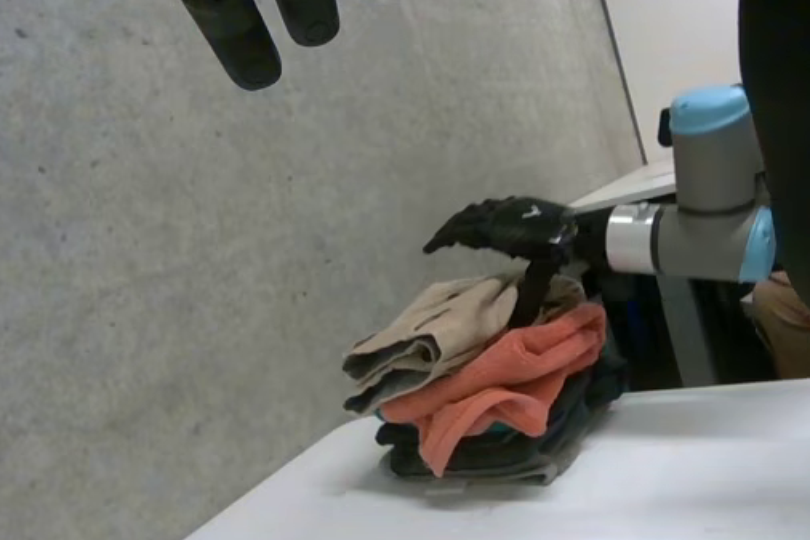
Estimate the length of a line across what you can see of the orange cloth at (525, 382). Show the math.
Actual size: about 20.9 cm
Edges: (421, 443), (604, 337)
Size in the image = sqrt((604 - 421)^2 + (443 - 337)^2) = 211 px
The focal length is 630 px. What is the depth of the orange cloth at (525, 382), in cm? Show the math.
Distance from the camera = focal length * actual size / size in the image = 630 * 20.9 / 211 = 62.4 cm
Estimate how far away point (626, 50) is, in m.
2.612
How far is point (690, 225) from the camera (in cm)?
54.6
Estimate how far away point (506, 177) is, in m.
1.596
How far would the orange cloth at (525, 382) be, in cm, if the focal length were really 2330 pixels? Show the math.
Distance from the camera = focal length * actual size / size in the image = 2330 * 20.9 / 211 = 230.8 cm
